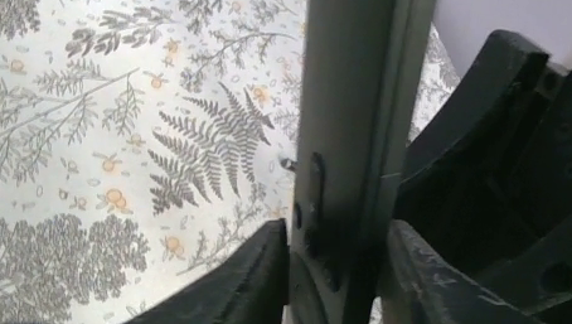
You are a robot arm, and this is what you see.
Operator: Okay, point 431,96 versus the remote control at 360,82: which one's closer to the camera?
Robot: The remote control at 360,82
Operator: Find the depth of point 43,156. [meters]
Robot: Roughly 0.412 m
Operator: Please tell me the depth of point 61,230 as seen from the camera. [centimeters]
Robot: Roughly 40.5 cm
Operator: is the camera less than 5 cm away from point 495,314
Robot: Nope
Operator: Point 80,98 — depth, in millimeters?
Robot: Roughly 440 mm
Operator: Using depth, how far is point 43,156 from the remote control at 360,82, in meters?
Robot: Roughly 0.361 m
